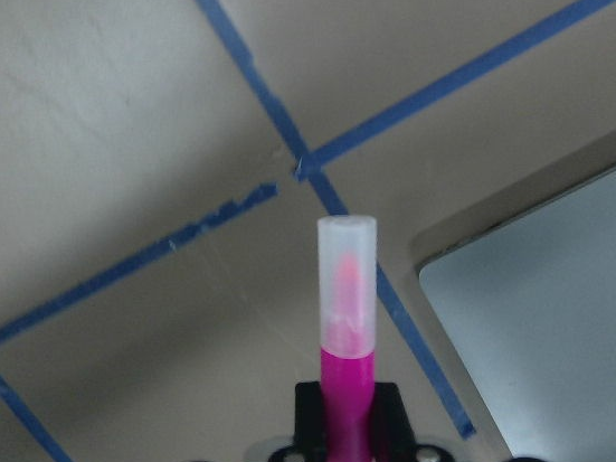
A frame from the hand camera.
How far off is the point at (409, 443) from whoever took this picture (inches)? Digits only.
4.7
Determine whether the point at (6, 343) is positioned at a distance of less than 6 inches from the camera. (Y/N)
N.
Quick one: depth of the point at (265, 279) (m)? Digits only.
0.304
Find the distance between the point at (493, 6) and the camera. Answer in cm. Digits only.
25.9
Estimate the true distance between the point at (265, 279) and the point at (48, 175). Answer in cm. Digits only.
13.3
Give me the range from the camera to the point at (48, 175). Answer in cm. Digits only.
28.5
